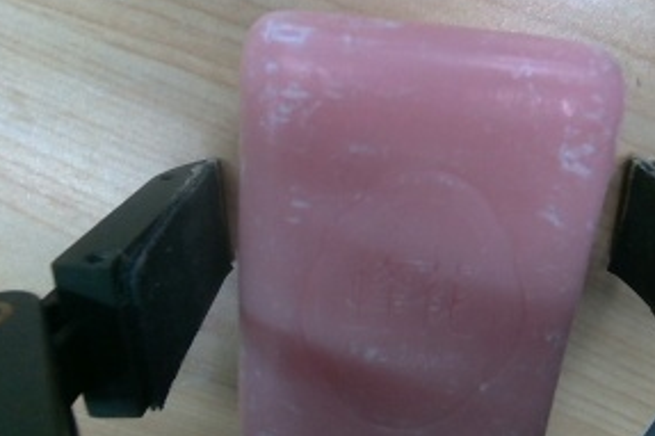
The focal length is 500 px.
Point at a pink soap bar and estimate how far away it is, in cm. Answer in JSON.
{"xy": [430, 133], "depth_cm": 5.7}
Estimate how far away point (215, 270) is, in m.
0.083
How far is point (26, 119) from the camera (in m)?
0.091
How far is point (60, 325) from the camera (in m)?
0.060
